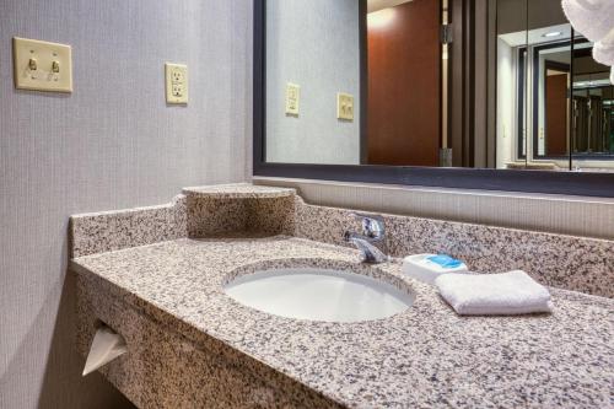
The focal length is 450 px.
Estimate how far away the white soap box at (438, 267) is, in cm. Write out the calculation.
Endpoints: (401, 268), (468, 268)
True size ≈ 12.1 cm
Apparent size = 468 − 401 = 67 px
Depth = focal length × true size ÷ apparent size = 450 × 12.1 ÷ 67 = 81.3 cm
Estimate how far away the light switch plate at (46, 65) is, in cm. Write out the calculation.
Endpoints: (13, 65), (72, 65)
True size ≈ 12.2 cm
Apparent size = 72 − 13 = 59 px
Depth = focal length × true size ÷ apparent size = 450 × 12.2 ÷ 59 = 93.1 cm
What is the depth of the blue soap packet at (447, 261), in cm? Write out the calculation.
Endpoints: (429, 256), (460, 266)
True size ≈ 6.0 cm
Apparent size = √((460 − 429)² + (266 − 256)²) = 33 px
Depth = focal length × true size ÷ apparent size = 450 × 6.0 ÷ 33 = 81.8 cm
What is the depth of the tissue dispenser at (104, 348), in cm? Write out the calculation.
Endpoints: (82, 372), (126, 346)
True size ≈ 9.6 cm
Apparent size = √((126 − 82)² + (372 − 346)²) = 51 px
Depth = focal length × true size ÷ apparent size = 450 × 9.6 ÷ 51 = 84.7 cm
